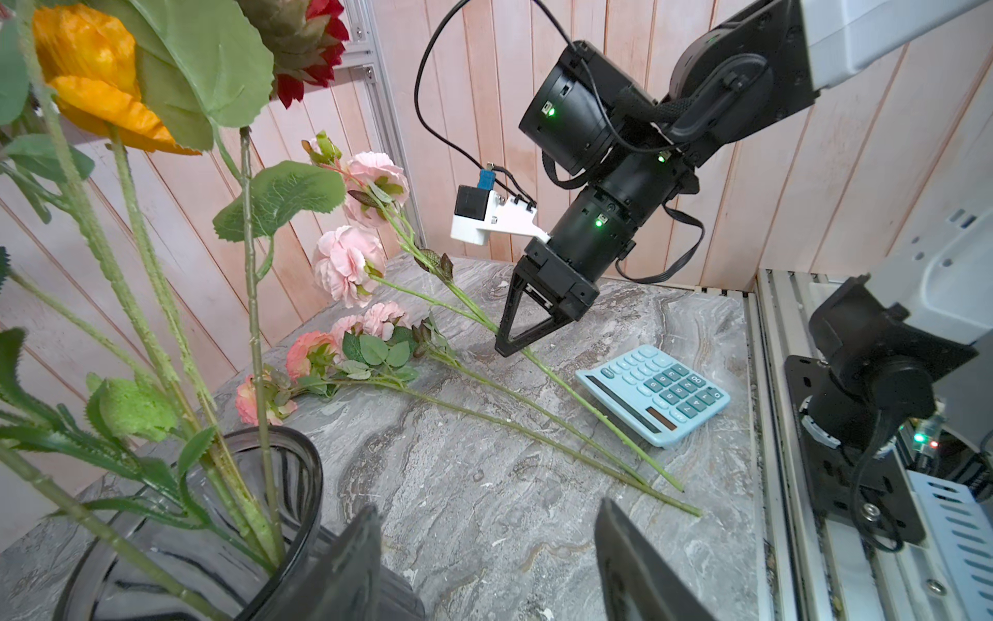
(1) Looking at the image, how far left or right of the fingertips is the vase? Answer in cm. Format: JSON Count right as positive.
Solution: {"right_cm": -15.5}
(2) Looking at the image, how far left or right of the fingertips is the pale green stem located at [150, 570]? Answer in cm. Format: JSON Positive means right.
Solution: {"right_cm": -14.3}
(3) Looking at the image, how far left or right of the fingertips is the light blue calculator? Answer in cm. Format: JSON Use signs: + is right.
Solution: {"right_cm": 19.1}
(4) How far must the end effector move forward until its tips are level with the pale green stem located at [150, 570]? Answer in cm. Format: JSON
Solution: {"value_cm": 2.3}
